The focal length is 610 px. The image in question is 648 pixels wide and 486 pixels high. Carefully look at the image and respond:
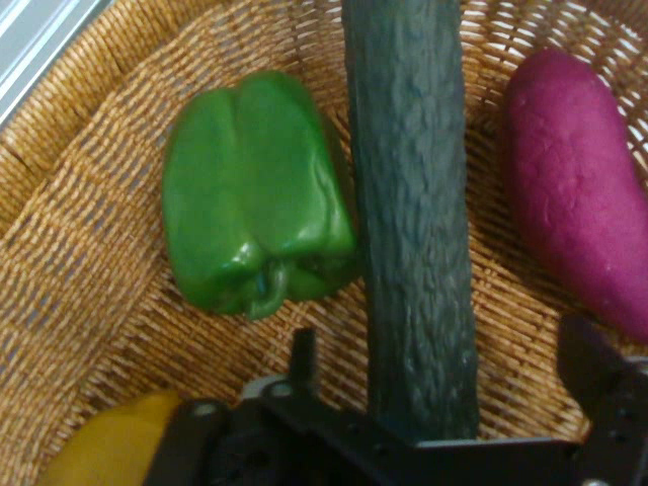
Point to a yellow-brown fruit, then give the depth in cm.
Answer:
(111, 439), 19.6 cm

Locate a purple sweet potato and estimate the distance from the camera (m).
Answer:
[576,182], 0.215 m

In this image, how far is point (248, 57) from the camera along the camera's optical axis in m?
0.255

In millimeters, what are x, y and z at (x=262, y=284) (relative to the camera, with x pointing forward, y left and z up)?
(210, 21, -14)

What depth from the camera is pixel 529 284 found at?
24.8 centimetres

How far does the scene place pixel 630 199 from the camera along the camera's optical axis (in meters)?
0.215

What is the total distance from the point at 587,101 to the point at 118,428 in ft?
0.638

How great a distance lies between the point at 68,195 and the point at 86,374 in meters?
0.077

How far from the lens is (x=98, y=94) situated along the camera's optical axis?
0.229 metres

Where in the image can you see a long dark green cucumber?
(410, 204)

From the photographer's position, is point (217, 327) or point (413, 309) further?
point (217, 327)

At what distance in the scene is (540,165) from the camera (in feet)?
0.722

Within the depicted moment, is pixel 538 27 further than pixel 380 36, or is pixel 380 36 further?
pixel 538 27

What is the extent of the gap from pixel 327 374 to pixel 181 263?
0.083m

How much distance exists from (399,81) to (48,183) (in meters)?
0.136

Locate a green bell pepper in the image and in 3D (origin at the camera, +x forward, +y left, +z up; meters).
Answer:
[258, 191], at (0.200, 0.022, 0.017)

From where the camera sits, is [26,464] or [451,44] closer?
[451,44]

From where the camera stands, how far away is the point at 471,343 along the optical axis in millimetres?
188

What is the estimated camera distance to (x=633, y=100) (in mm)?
228

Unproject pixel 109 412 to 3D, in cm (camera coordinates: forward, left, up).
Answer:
(20.8, 7.2, -5.7)

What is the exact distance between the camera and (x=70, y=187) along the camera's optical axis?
0.765 ft

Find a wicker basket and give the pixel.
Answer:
(90, 264)
